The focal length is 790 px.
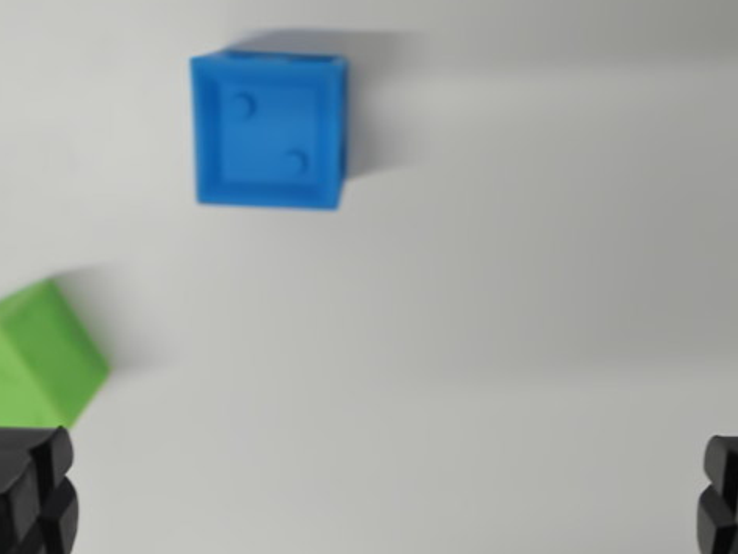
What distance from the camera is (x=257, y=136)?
29.5 cm

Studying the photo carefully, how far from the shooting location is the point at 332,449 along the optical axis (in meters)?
0.39

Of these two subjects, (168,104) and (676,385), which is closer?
(168,104)

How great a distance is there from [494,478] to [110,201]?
222mm

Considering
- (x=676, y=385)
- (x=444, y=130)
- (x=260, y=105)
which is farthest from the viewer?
(x=676, y=385)

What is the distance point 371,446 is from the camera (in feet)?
1.27

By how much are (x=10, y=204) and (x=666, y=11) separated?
0.29 metres

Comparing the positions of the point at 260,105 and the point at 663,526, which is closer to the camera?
the point at 260,105

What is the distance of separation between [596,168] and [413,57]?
3.68 inches

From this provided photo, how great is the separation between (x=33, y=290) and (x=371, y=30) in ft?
0.61

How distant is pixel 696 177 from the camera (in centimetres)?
34.2

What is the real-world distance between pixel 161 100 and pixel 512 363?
0.20 metres

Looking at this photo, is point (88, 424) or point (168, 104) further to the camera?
point (88, 424)

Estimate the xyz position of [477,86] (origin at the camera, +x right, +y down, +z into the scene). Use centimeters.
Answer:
(4.6, -8.1, 33.3)

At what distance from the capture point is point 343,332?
36.9cm

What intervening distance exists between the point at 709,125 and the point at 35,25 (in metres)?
0.29

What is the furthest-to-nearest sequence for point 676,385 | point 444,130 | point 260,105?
point 676,385 > point 444,130 > point 260,105

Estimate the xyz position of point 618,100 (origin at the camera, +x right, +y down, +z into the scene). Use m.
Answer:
(0.107, -0.075, 0.333)

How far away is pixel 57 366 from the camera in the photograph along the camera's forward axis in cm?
34.2

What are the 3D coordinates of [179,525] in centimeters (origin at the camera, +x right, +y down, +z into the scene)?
(-9.3, 12.2, 40.2)

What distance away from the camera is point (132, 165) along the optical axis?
1.142 ft

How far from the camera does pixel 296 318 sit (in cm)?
36.7

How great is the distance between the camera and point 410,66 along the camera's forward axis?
0.33 metres
